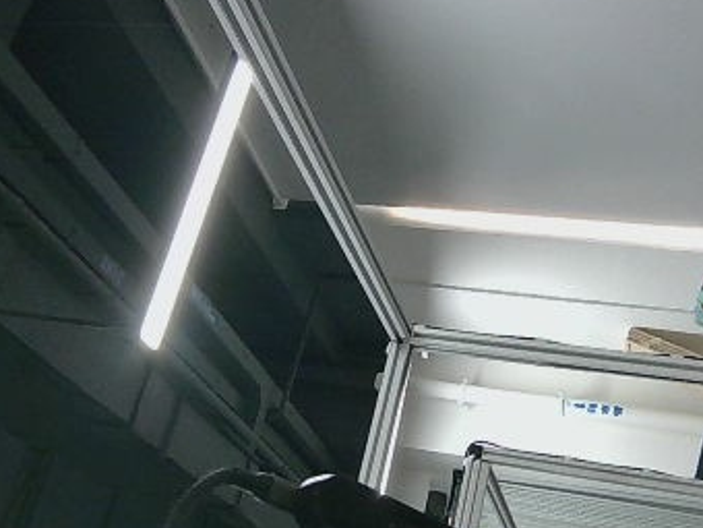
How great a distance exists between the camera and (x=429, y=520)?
41.0cm

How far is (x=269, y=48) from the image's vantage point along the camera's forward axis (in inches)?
38.20

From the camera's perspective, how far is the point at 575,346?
142.6 cm

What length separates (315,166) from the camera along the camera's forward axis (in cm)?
110.2

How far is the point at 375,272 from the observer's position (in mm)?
1330

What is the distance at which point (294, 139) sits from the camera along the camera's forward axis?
1067mm

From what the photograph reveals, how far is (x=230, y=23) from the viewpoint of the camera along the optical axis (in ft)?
3.06
